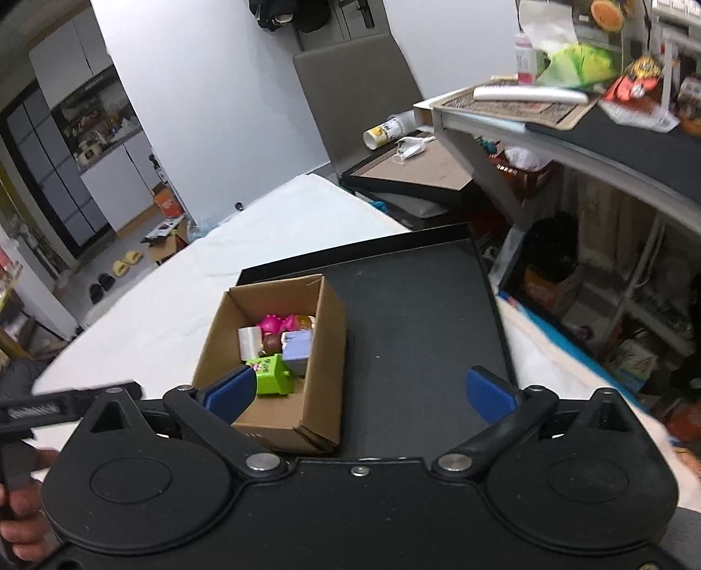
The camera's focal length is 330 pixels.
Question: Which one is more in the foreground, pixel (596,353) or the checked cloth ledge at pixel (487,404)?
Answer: no checked cloth ledge in this image

Question: So how far away from us is pixel (222,52) in this picture?
Answer: around 1174 mm

Question: Find a bare black tray and give the pixel.
Answer: (416,315)

